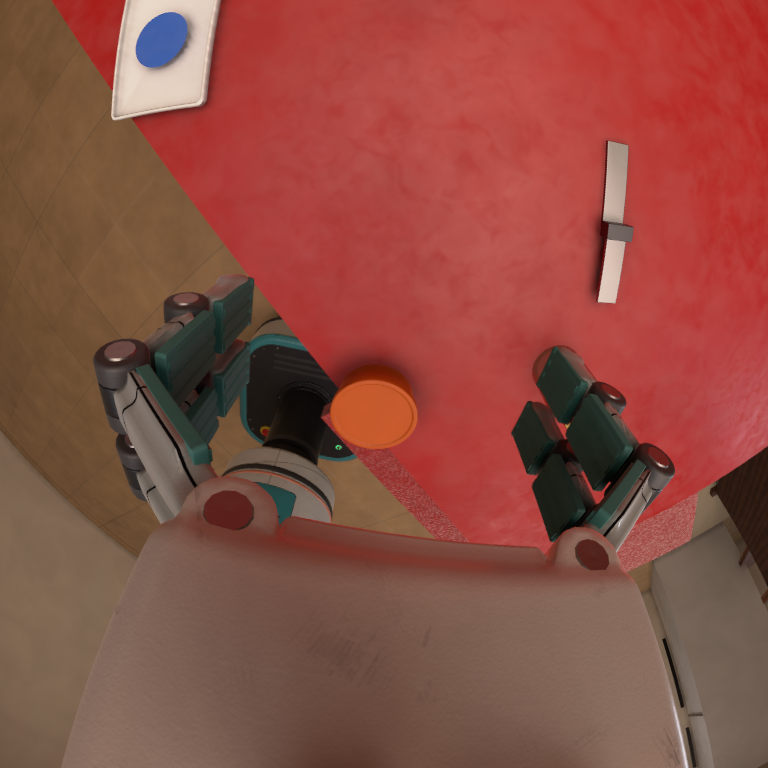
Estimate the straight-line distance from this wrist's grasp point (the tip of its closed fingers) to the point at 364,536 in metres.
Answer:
0.099

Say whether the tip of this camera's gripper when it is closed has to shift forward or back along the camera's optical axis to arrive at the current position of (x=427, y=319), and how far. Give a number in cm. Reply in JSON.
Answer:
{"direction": "forward", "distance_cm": 26.8}

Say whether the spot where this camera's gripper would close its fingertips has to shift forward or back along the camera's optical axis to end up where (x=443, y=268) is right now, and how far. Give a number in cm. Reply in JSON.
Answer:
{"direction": "forward", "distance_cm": 23.4}

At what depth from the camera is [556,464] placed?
0.124 metres

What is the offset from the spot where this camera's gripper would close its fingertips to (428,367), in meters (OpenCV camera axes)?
(0.049, -0.011, 0.302)

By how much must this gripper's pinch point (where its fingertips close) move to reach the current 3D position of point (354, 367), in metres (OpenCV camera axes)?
(-0.041, -0.011, 0.307)

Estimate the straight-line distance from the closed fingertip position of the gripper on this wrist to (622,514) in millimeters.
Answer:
101

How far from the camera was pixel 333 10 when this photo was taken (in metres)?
0.230

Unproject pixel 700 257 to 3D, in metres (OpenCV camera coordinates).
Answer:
(0.408, -0.163, 0.339)

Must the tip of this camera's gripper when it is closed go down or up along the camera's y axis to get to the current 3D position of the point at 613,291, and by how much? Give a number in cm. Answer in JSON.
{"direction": "up", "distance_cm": 9.7}

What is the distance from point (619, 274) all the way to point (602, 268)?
0.024 m

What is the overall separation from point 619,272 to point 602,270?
2.3 centimetres

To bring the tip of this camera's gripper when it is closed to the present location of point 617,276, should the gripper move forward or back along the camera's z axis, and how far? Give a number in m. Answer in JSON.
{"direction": "forward", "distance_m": 0.204}

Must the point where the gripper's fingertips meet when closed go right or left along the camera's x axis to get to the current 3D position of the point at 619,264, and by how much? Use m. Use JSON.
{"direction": "right", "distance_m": 0.258}

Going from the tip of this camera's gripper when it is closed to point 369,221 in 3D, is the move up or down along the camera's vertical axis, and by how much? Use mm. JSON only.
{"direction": "up", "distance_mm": 158}

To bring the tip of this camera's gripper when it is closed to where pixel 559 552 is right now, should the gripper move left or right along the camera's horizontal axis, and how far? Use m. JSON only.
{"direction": "right", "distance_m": 0.025}

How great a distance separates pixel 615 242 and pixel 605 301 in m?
0.071

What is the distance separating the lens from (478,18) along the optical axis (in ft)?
0.751

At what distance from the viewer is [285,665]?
0.032m

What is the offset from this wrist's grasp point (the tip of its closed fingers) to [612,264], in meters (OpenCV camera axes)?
(0.248, -0.124, 0.197)
